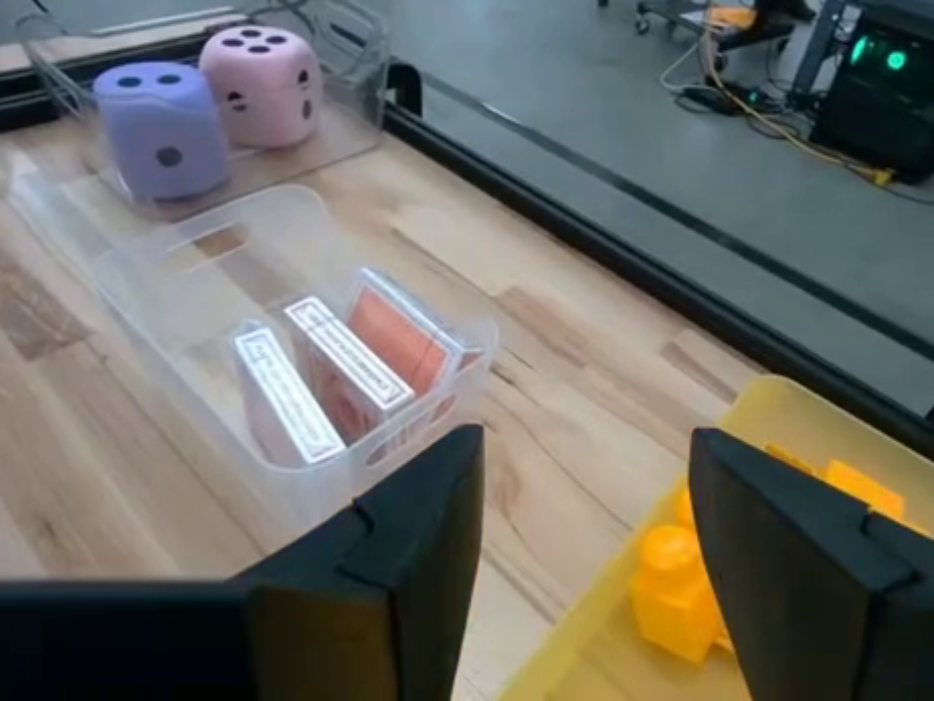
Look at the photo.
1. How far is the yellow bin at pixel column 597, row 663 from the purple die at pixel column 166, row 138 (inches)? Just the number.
18.4
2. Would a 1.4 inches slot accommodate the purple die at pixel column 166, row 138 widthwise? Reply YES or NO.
NO
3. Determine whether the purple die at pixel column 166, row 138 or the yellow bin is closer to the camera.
yellow bin
